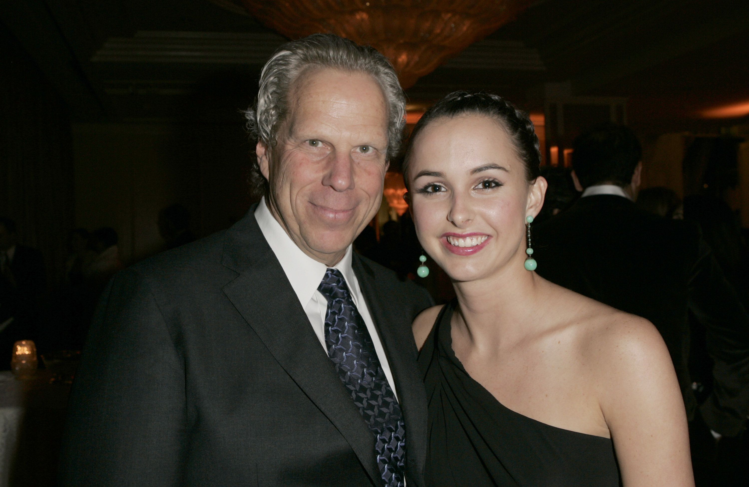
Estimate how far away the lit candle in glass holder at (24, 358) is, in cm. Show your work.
Edge pixels: (24, 339), (24, 377)
Physical size ≈ 18.6 cm
Apparent size = 377 − 339 = 38 px
Focal length ≈ 550 px
Distance from the camera = focal length × physical size ÷ apparent size = 550 × 18.6 ÷ 38 = 269.2 cm
